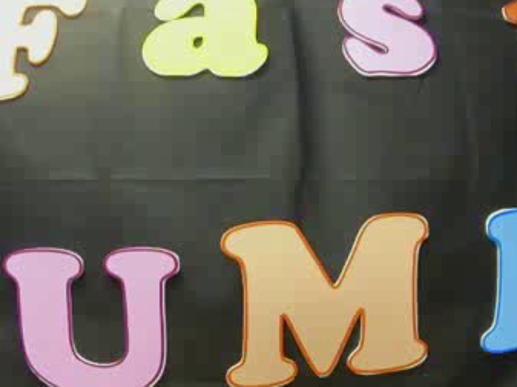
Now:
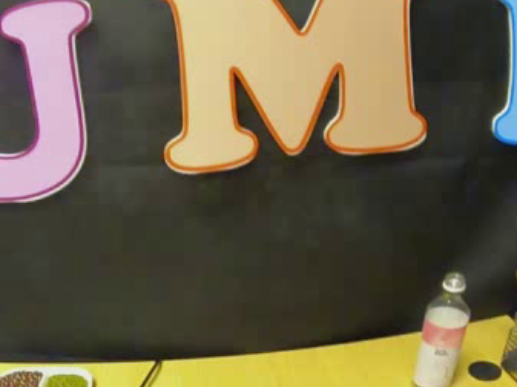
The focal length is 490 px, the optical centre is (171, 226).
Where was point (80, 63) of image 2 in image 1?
[167, 303]
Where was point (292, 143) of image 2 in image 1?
[323, 368]
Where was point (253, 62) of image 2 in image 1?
[298, 309]
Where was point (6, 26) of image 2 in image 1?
[110, 265]
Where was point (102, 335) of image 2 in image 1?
out of view
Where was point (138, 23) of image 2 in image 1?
[214, 275]
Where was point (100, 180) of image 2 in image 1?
out of view
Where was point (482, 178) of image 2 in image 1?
[474, 376]
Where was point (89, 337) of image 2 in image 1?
out of view
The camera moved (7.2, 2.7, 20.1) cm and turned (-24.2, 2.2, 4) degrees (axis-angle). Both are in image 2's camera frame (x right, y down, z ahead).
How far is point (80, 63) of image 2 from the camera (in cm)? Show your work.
Same point in image 1: (167, 303)
Lens distortion: too large to triangulate
Estimated depth ≈ 56.7 cm
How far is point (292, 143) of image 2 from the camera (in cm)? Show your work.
Same point in image 1: (323, 368)
Lens distortion: too large to triangulate
Estimated depth ≈ 59.2 cm
